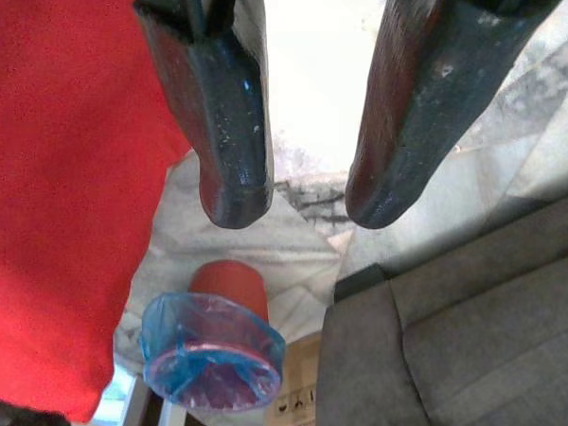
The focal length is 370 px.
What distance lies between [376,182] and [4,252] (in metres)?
0.310

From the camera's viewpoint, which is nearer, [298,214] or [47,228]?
[47,228]

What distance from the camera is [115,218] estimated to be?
373 millimetres

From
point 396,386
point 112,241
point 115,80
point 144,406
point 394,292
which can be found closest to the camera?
point 112,241

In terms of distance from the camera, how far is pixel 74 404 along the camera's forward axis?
1.039ft

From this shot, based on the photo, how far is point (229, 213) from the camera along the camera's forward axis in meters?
0.089

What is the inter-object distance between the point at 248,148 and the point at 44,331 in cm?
30.8

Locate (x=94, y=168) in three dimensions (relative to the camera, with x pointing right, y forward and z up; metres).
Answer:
(-0.191, 0.372, 0.045)

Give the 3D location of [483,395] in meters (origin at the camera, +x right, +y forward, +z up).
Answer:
(0.297, 0.551, -0.272)

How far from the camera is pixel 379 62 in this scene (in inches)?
2.98

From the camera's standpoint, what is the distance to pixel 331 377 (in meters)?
0.753

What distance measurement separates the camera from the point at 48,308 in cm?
29.5

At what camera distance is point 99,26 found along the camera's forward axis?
17.42 inches

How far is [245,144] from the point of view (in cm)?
6.4

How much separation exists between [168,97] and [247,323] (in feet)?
2.364

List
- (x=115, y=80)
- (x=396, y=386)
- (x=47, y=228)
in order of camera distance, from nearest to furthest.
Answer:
(x=47, y=228), (x=115, y=80), (x=396, y=386)

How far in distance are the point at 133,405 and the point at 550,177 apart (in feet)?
4.353

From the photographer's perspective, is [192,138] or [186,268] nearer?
[192,138]

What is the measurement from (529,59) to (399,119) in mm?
734

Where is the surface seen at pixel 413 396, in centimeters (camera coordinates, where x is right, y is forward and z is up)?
(22.0, 63.0, -31.3)

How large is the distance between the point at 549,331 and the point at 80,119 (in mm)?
668

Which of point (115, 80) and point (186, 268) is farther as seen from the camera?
point (186, 268)

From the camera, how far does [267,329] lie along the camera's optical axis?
2.515ft
